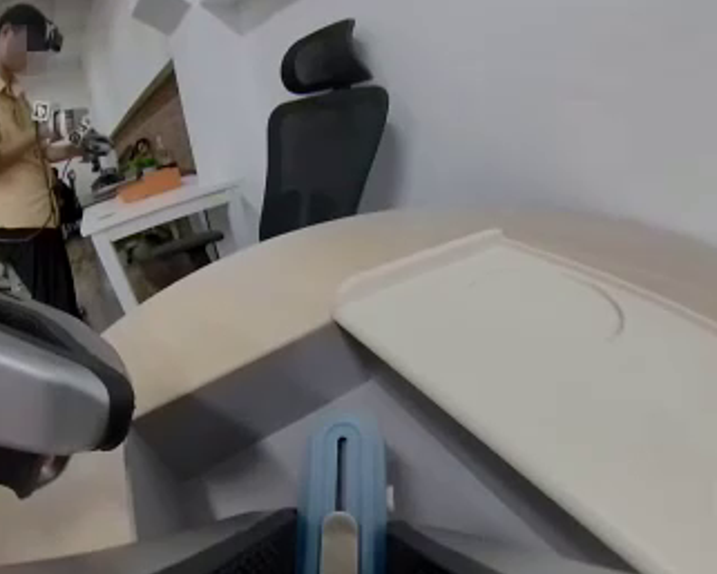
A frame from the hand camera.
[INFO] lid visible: yes
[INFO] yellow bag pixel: yellow bag not found
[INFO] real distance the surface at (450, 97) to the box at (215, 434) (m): 0.827
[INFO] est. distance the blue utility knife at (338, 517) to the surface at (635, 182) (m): 0.712
